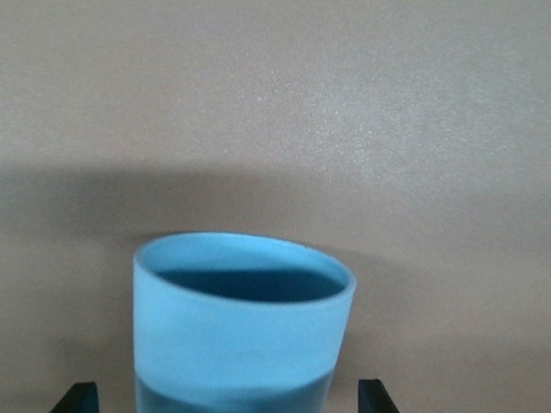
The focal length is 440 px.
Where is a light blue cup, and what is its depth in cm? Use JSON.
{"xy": [241, 314], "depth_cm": 13.1}
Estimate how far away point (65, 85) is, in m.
0.178
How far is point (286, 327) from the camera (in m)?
0.136
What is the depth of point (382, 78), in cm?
17.8
